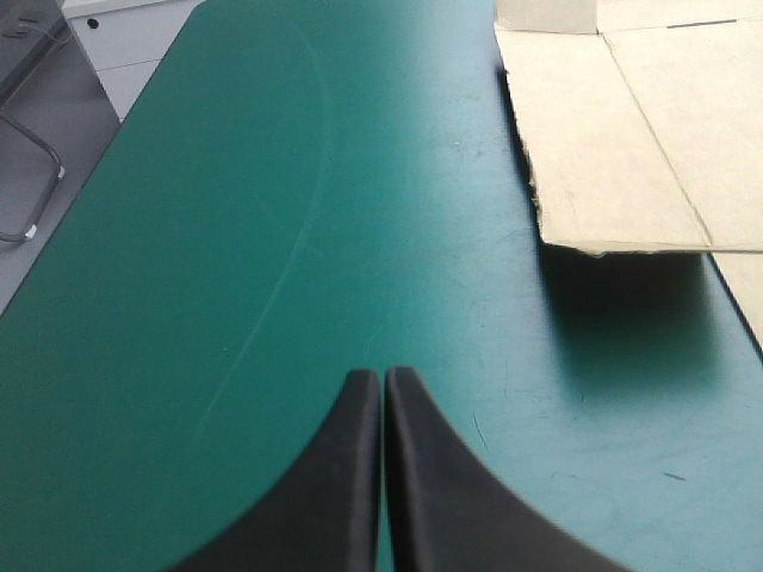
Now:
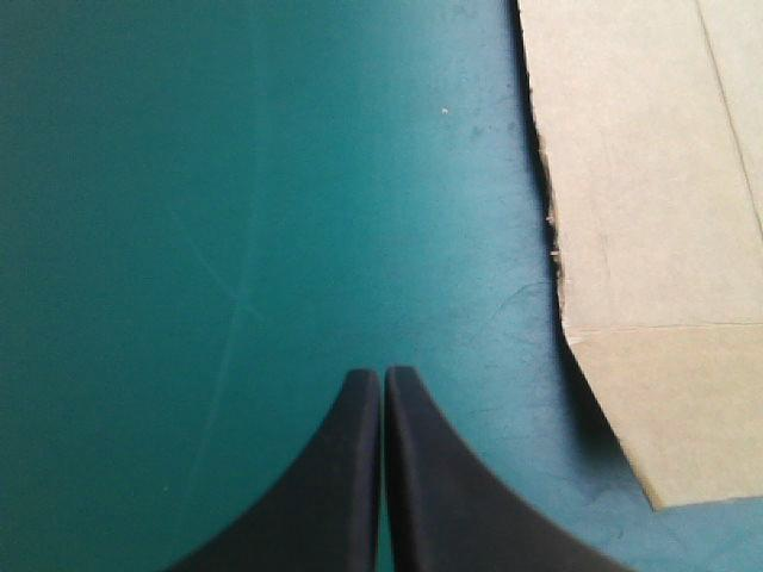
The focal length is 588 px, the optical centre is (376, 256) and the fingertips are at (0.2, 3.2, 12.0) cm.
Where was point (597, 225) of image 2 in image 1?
[565, 187]
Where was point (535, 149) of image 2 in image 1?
[520, 149]
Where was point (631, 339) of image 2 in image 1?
[594, 250]
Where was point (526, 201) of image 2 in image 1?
[516, 187]
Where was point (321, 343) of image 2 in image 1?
[358, 264]
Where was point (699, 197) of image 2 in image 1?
[638, 176]
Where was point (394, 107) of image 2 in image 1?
[421, 142]
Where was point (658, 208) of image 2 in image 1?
[609, 181]
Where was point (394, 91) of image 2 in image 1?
[421, 134]
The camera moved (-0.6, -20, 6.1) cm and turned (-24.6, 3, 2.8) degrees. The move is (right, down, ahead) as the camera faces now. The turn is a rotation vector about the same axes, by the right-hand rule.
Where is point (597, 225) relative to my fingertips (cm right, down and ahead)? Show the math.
Same point in image 1: (565, 187)
Lens distortion: small
Corrected for the turn = (565, 187) rotated by (24.6, -3, -2.8) degrees = (548, -108)
Disparity in y = -108 − 225 = -333 px
Pixels from centre = -108 − 256 = -364 px
Depth = (focal length × move down − pixels from centre × move ahead) / disparity = (588 × (-20) − (-364) × 6.1) / (-333) = (-11760 − (-2220.4)) / (-333) = -9539.6 / (-333) = 28.6 cm
Right of the camera = (x − centre x) × depth / focal length = (597 − 376) × 28.6 / 588 = 10.7 cm
Down from the camera = (y − centre y) × depth / focal length = (225 − 256) × 28.6 / 588 = -1.5 cm
From the fingertips = (right, down, depth) − fingertips = (10.7, -1.5, 28.6) − (0.2, 3.2, 12.0) = (10.5, -4.7, 16.6) cm
Would the fingertips close on that exact spot? no
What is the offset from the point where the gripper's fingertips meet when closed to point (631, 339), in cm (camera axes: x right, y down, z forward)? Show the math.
Same point in image 1: (594, 250)
Lens distortion: small
Corrected for the turn = (594, 250) rotated by (24.6, -3, -2.8) degrees = (573, -29)
Disparity in y = -29 − 339 = -368 px
Pixels from centre = -29 − 256 = -285 px
Depth = (focal length × move down − pixels from centre × move ahead) / disparity = (588 × (-20) − (-285) × 6.1) / (-368) = (-11760 − (-1738.5)) / (-368) = -10021.5 / (-368) = 27.2 cm
Right of the camera ≈ 11.6 cm
Down from the camera ≈ 3.8 cm
From the fingertips = (right, down, depth) − fingertips = (11.6, 3.8, 27.2) − (0.2, 3.2, 12.0) = (11.4, 0.6, 15.2) cm
Would the fingertips close on that exact spot? no
